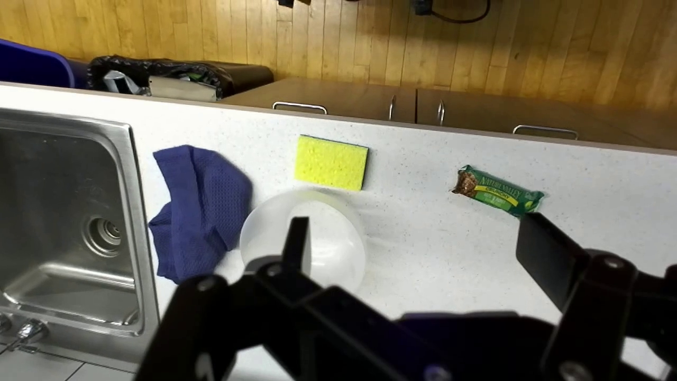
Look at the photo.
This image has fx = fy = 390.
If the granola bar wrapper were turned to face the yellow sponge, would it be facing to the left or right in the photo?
Left
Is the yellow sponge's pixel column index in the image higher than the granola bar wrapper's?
No
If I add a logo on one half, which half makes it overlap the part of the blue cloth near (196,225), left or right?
Left
